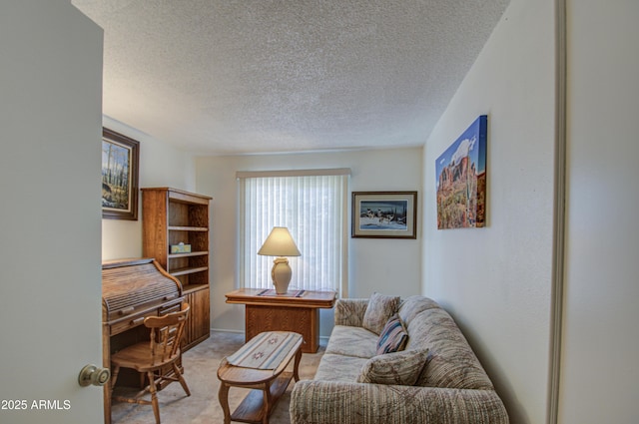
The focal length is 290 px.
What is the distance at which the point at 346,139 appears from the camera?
3418 millimetres

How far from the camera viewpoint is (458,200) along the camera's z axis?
1919mm

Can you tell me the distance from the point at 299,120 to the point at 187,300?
237cm

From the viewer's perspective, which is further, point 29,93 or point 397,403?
point 397,403

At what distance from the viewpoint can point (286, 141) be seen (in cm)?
350

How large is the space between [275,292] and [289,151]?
6.11 feet

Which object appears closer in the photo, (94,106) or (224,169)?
(94,106)

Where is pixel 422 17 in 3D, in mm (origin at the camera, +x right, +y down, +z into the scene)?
(481, -907, 1366)

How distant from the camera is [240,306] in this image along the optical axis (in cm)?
407

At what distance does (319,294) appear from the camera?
358cm

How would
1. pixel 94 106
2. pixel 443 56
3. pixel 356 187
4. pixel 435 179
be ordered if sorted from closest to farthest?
pixel 94 106 < pixel 443 56 < pixel 435 179 < pixel 356 187

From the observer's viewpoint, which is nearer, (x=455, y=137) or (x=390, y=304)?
(x=455, y=137)

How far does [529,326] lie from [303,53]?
170 cm

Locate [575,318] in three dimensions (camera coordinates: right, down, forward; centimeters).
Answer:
(77, 32, 88)

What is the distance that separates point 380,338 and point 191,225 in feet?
9.50

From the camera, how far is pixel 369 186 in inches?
151

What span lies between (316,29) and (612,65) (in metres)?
1.17

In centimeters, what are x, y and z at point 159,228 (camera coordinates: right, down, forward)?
(-172, 18, 314)

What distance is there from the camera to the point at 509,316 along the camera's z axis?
1272 mm

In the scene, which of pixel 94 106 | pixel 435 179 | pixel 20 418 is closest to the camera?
pixel 20 418

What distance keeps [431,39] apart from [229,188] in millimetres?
3295

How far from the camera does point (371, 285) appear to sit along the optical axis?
380 cm

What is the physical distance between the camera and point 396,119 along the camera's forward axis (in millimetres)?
2738
